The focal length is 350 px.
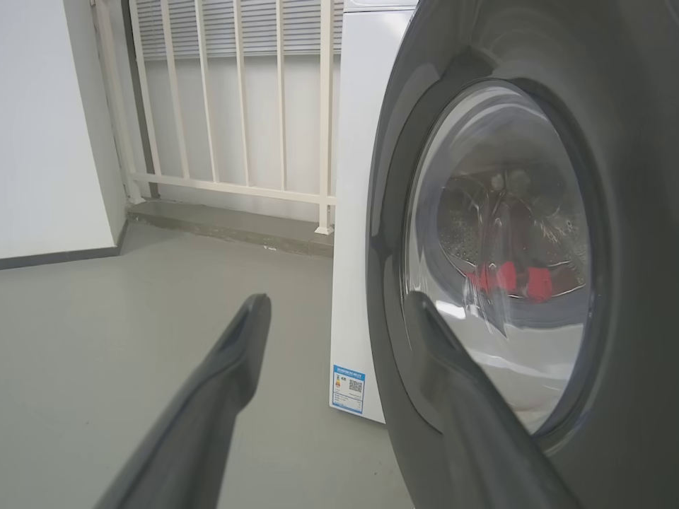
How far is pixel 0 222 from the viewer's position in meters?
1.067

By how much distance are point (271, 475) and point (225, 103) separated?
4.164 ft

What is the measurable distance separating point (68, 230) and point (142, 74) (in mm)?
675

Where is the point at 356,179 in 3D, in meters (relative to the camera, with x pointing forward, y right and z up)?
(0.507, 0.025, 0.107)

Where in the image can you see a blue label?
(346,388)

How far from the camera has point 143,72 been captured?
4.444 ft

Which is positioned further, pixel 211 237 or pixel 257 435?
pixel 211 237

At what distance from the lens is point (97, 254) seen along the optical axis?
3.982 feet

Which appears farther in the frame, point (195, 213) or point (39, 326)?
point (195, 213)

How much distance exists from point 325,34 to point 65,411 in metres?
1.224

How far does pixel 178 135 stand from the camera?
1.420 m

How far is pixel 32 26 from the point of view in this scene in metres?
0.922

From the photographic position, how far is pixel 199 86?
1339 millimetres

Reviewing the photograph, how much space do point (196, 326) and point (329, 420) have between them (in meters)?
0.443

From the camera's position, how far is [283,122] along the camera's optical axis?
128.9cm

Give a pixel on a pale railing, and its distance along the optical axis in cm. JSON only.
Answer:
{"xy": [242, 106], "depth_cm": 130.8}

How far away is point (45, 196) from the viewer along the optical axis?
1093 millimetres

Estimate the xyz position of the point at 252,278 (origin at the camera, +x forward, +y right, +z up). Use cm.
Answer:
(113.8, -28.9, -8.2)

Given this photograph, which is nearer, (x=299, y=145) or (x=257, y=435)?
(x=257, y=435)
